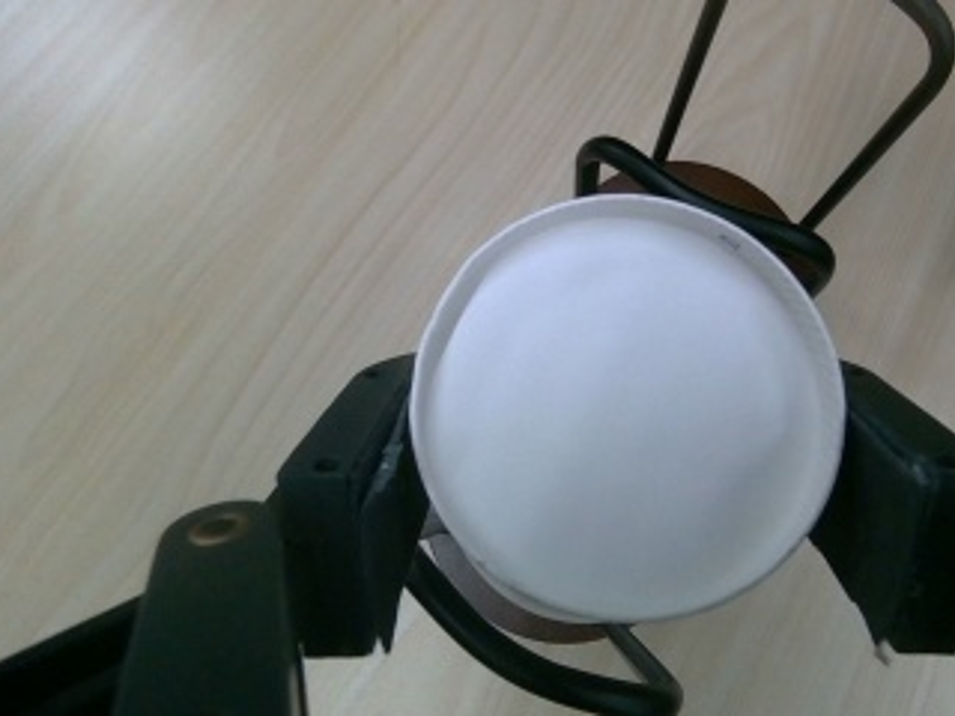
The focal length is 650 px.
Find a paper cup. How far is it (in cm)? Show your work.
Position in the image: (628, 398)
Edges: (413, 410), (843, 410)
Size in the image = 843 - 413 = 430 px
Real size: about 5.3 cm
Depth = focal length * real size / size in the image = 650 * 5.3 / 430 = 8.0 cm
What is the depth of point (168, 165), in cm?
29.0
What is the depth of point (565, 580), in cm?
7.6
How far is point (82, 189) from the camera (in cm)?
28.5
